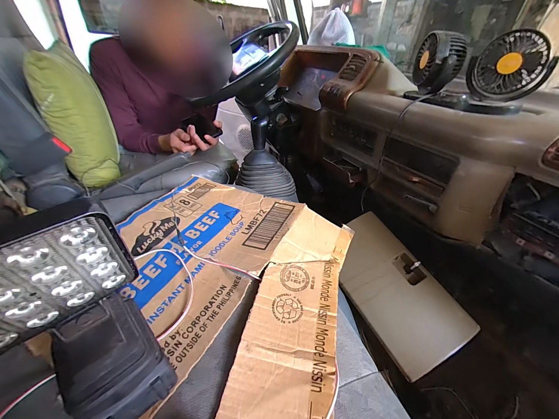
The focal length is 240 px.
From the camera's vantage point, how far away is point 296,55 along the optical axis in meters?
1.01

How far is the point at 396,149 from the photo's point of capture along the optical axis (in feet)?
1.92

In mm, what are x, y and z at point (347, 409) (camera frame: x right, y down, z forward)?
(69, 205, 251)

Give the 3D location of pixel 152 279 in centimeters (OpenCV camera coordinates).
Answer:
(-18.9, 10.4, 36.3)

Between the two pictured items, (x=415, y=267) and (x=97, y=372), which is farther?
(x=415, y=267)

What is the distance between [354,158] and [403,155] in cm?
16.1

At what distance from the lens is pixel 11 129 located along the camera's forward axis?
501 mm

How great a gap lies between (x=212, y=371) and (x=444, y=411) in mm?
627

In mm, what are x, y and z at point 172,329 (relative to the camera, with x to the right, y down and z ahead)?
(-135, 150, 307)

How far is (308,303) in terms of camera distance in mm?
334

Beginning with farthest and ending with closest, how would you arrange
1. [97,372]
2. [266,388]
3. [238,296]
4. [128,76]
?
[128,76], [238,296], [266,388], [97,372]

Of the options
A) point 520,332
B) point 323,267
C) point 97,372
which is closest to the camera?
point 97,372

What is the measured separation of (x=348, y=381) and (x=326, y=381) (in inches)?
1.41

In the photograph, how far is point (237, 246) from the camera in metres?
0.41

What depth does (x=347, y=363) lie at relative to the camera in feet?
0.96

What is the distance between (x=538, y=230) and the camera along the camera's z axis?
1.488ft

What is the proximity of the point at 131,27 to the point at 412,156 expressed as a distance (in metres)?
0.84

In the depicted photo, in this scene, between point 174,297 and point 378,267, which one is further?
point 378,267

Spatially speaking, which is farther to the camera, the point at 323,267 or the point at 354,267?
the point at 354,267

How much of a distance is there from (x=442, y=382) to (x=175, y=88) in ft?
3.75

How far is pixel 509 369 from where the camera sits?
0.65 metres

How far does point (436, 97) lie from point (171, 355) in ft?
2.23

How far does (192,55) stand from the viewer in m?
0.83
